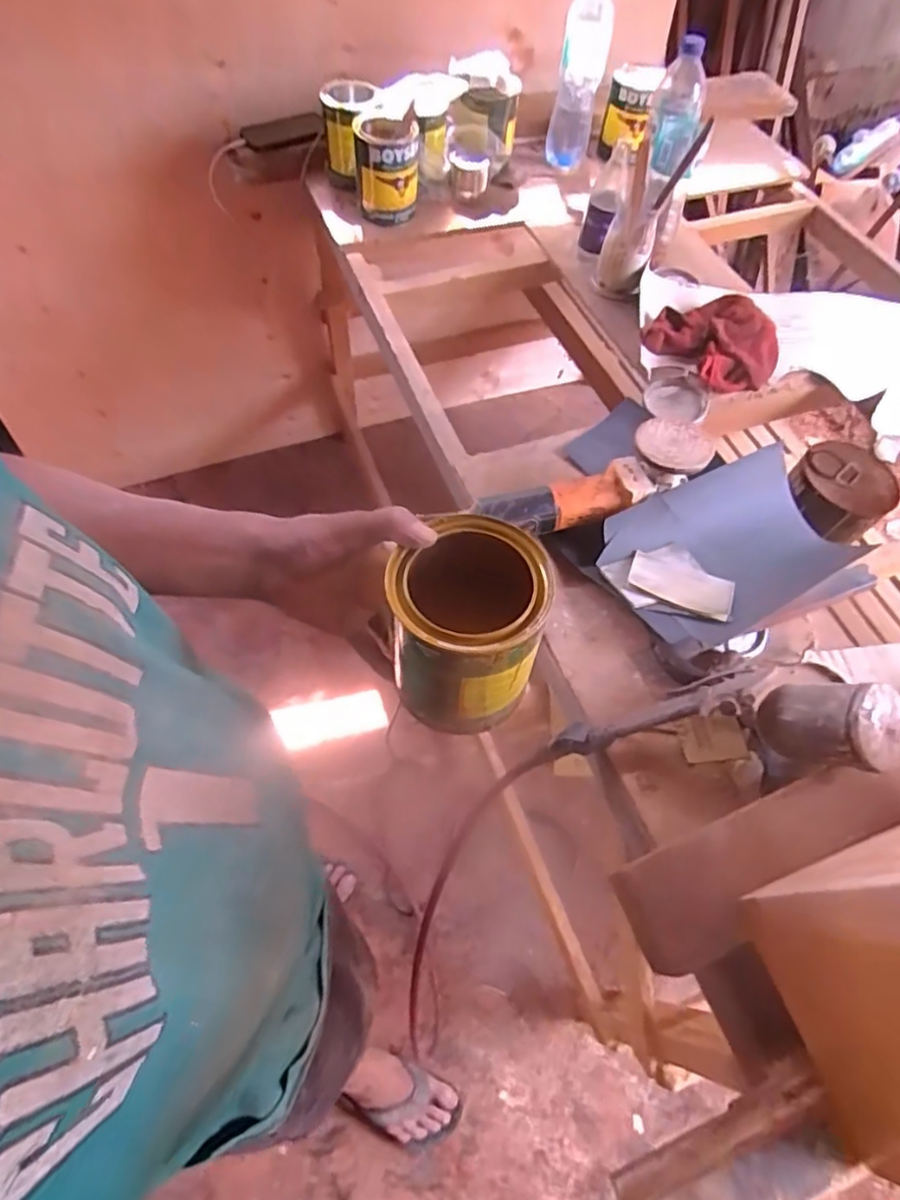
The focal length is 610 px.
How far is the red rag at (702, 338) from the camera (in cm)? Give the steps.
Endpoints: (641, 342), (777, 342)
True size ≈ 20.6 cm
Size in pixels = 777 - 641 = 136 px
Distance from the camera = focal length · true size / size in pixels = 610 · 20.6 / 136 = 92.4 cm
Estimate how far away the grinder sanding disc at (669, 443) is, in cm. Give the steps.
Endpoints: (634, 438), (715, 453)
True size ≈ 9.5 cm
Size in pixels = √((715 - 634)² + (453 - 438)²) = 82 px
Distance from the camera = focal length · true size / size in pixels = 610 · 9.5 / 82 = 70.7 cm
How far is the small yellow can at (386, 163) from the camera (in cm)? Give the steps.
Endpoints: (386, 117), (386, 225)
True size ≈ 17.7 cm
Size in pixels = 225 - 117 = 108 px
Distance from the camera = focal length · true size / size in pixels = 610 · 17.7 / 108 = 100.0 cm
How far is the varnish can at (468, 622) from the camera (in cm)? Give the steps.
Endpoints: (468, 513), (468, 734)
True size ≈ 15.4 cm
Size in pixels = 734 - 513 = 221 px
Distance from the camera = focal length · true size / size in pixels = 610 · 15.4 / 221 = 42.5 cm
